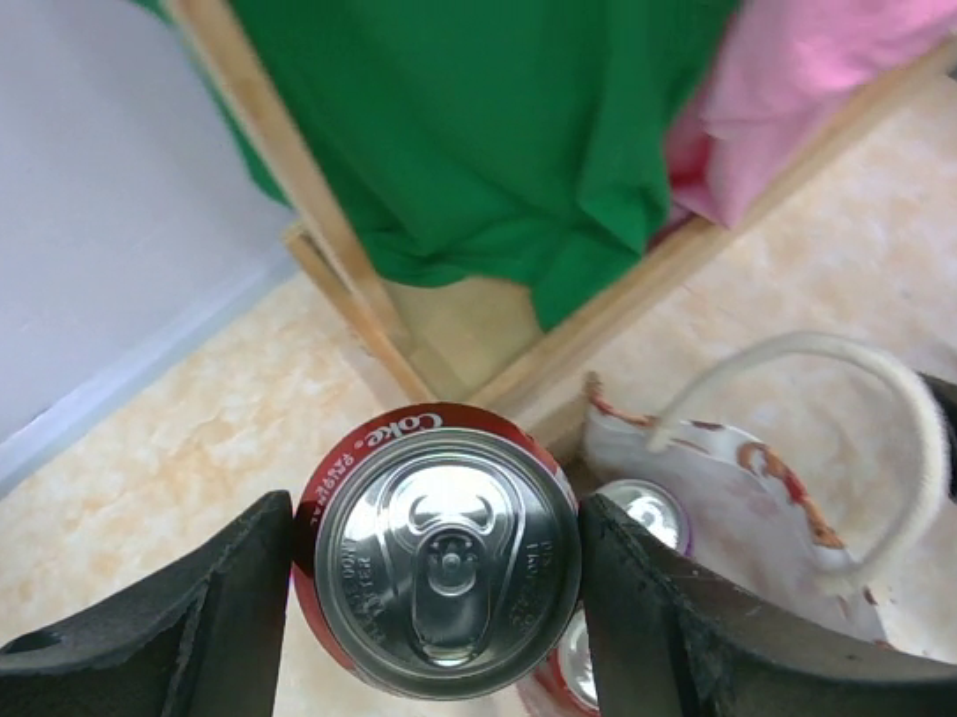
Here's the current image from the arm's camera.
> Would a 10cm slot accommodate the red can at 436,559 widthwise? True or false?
true
